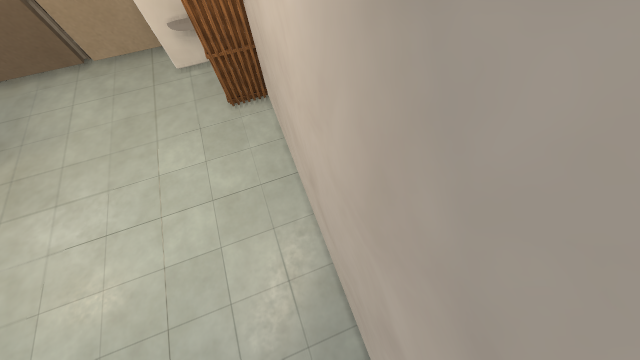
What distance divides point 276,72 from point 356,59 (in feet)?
3.236

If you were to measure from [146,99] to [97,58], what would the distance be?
0.922 meters

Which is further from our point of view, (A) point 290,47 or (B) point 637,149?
(A) point 290,47

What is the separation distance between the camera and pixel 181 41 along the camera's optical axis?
2379 millimetres

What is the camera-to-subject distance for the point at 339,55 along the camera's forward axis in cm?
37.0

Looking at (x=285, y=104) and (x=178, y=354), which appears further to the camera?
(x=178, y=354)

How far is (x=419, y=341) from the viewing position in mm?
452

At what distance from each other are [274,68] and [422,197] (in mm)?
1173

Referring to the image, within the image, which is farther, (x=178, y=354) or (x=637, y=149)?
(x=178, y=354)

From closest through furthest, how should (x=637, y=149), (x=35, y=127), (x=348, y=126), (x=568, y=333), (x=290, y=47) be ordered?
(x=637, y=149) → (x=568, y=333) → (x=348, y=126) → (x=290, y=47) → (x=35, y=127)

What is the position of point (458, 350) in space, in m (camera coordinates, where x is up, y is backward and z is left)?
(-0.235, -0.314, -0.191)

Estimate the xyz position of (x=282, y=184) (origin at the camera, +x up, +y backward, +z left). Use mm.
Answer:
(-38, -1918, 315)

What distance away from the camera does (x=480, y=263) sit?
218 millimetres

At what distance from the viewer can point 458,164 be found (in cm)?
20.4

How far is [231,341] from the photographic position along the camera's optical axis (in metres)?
1.418

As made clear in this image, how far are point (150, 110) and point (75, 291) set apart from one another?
1.657 meters

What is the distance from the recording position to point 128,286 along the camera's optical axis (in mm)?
1569

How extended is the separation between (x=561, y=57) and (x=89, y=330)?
2.314m

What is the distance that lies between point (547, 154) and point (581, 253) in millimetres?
62

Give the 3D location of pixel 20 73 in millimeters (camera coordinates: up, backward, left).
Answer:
(1153, -2471, 3242)

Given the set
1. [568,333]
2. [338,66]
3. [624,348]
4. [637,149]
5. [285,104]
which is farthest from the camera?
[285,104]

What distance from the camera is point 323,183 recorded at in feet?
3.021

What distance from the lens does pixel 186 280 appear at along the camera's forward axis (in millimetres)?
1582
